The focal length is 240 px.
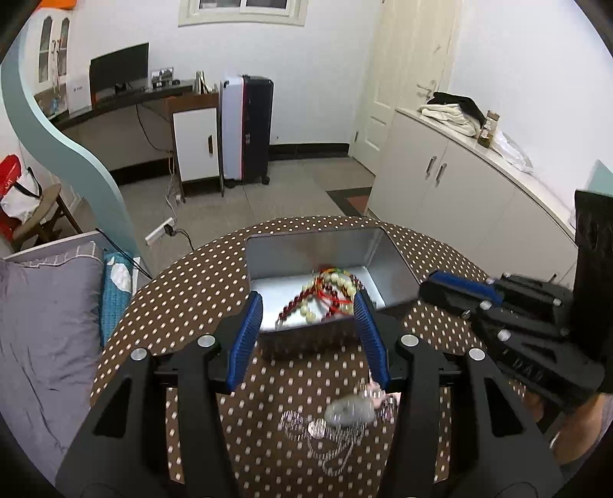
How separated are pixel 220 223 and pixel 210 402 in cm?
138.4

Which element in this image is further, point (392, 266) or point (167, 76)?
point (167, 76)

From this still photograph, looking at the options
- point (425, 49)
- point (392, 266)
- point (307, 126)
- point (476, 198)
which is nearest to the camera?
point (392, 266)

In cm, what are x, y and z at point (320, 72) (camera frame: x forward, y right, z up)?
(172.0, 10.5, 145.2)

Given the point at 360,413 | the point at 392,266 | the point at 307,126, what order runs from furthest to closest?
the point at 307,126 → the point at 392,266 → the point at 360,413

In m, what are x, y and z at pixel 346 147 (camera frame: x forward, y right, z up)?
(2.348, 0.406, 0.941)

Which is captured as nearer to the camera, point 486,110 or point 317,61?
point 486,110

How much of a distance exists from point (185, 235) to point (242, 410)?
126.0cm

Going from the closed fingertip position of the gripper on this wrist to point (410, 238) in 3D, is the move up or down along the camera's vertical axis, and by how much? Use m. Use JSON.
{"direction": "up", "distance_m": 0.033}

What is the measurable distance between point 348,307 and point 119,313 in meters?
0.555

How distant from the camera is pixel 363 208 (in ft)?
5.422

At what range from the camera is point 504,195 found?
65.5 cm

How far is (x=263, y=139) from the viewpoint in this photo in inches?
57.96

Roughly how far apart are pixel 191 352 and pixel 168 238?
1.344 metres

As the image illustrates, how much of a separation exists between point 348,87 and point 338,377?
7.660 ft

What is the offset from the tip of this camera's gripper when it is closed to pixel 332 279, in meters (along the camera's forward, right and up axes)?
(0.119, 0.026, -0.011)

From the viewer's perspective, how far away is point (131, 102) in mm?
951

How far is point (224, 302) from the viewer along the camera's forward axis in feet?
0.736

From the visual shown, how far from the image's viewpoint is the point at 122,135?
53.75 inches

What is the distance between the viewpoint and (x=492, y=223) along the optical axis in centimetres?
73.1

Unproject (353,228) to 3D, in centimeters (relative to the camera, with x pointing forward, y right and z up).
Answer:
(23.4, 4.5, 0.9)

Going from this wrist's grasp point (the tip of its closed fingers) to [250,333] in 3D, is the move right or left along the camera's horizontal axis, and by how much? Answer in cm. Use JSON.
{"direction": "left", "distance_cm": 2.4}

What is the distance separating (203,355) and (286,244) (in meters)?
0.161

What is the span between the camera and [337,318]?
15.7 cm

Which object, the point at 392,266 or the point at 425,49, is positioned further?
the point at 425,49

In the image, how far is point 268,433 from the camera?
137 mm

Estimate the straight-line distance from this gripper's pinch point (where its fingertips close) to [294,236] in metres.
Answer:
0.095
